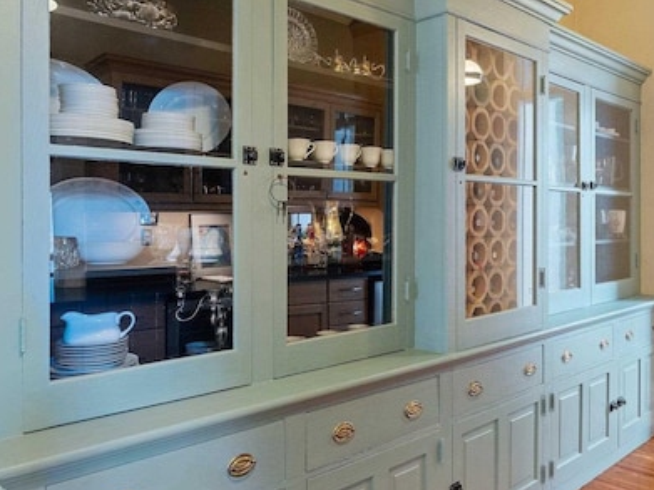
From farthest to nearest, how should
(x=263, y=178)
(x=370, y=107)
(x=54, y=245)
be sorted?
(x=370, y=107) → (x=263, y=178) → (x=54, y=245)

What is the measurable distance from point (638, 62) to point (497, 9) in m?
1.95

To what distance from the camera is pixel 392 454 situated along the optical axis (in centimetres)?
199

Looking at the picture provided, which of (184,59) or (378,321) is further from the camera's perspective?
(378,321)

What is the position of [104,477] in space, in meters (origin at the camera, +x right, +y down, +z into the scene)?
(-0.49, 0.52, 1.42)

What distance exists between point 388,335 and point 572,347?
1.19m

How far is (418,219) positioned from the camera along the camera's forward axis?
7.28 feet

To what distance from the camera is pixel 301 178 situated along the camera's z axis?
1.93 m

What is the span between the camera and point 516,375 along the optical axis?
248cm

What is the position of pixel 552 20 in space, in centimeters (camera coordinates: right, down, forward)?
(105, -104, 263)

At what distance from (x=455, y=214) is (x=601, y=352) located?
57.6 inches

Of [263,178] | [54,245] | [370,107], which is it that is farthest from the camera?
[370,107]

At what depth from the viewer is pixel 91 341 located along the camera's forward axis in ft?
5.16

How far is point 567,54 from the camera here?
3052mm

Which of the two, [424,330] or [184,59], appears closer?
[184,59]

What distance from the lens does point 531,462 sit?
2.59 metres

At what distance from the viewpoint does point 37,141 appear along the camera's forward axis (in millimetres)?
1439

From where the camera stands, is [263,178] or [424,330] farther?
[424,330]

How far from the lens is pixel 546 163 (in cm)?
267

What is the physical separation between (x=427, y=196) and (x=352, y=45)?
61 centimetres

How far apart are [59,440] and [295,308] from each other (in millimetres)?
745

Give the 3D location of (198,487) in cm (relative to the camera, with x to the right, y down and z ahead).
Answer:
(-31, 60, 156)

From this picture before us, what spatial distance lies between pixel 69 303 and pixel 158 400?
331mm
